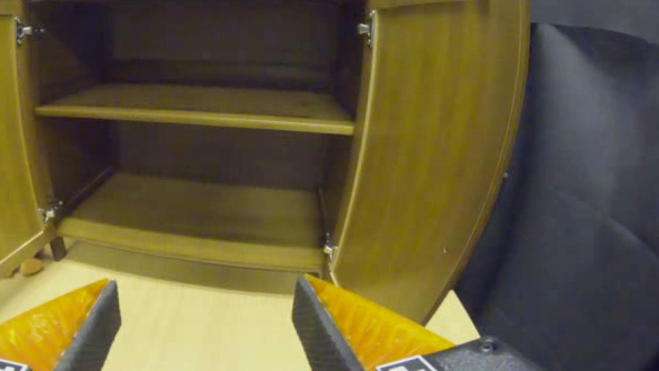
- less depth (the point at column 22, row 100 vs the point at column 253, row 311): point at column 22, row 100
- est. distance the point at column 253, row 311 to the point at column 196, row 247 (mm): 179
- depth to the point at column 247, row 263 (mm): 612
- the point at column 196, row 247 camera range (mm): 617
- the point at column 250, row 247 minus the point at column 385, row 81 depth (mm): 222
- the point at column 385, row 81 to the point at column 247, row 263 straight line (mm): 415
